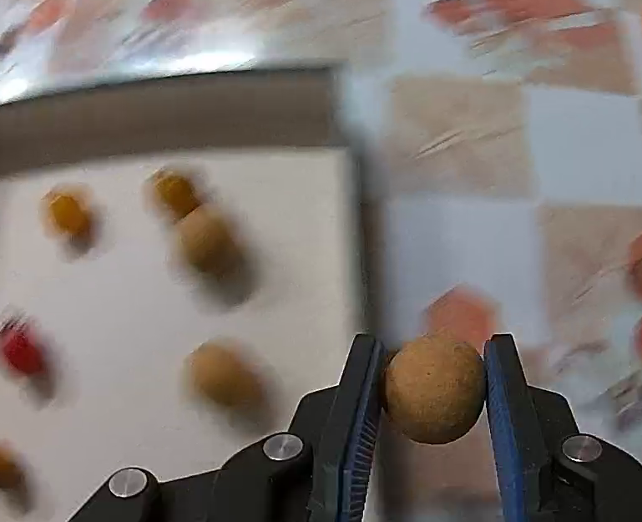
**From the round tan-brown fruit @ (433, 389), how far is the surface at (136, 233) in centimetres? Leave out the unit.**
15.5

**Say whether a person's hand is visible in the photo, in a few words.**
No, no hand visible.

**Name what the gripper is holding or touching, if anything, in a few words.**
A round, brown fruit-like object

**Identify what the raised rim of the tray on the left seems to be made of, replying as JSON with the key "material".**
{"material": "metal"}

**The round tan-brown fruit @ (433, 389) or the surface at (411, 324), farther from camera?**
surface at (411, 324)

